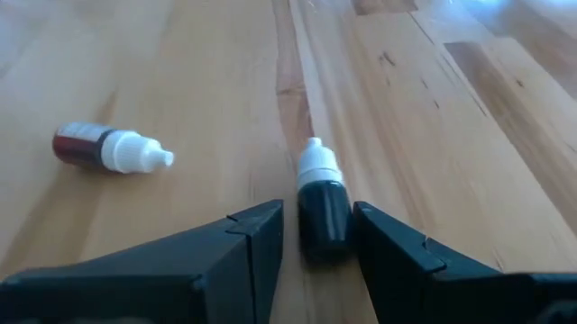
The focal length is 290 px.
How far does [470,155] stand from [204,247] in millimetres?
121

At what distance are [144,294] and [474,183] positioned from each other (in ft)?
0.42

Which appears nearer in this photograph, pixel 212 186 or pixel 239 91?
pixel 212 186

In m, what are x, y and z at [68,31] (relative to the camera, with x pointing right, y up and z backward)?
(-0.155, 0.091, -0.200)

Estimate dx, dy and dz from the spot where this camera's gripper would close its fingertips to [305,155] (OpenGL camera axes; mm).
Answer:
(-6, 22, -11)

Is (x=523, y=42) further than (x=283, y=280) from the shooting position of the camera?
Yes

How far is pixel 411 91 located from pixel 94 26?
0.22m

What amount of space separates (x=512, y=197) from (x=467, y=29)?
123 mm

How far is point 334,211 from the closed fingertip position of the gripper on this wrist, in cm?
1.0

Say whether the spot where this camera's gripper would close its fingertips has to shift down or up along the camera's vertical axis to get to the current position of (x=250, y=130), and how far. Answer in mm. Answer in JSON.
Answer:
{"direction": "up", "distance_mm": 34}

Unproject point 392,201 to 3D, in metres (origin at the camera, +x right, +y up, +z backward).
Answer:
(0.040, -0.015, -0.117)

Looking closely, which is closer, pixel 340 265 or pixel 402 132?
pixel 340 265

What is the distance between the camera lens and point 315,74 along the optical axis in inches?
6.47

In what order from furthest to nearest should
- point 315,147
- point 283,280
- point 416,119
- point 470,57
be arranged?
1. point 470,57
2. point 416,119
3. point 315,147
4. point 283,280

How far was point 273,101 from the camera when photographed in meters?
0.15

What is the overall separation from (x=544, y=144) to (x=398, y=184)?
72 millimetres

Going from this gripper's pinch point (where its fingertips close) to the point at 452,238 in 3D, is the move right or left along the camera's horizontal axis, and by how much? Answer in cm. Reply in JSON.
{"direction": "right", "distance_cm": 4.8}

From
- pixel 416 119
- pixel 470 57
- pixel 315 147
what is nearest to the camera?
pixel 315 147

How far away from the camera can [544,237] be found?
107 millimetres

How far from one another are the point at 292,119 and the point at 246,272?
9.6cm

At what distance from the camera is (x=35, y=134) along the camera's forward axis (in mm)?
145

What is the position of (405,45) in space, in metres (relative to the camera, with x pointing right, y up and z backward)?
(0.068, 0.072, -0.177)

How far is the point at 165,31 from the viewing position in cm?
19.5

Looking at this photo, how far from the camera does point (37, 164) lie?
13.4 centimetres

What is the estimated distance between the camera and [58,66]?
178mm

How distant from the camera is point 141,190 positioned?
124 millimetres

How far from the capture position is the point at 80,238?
11.3 centimetres
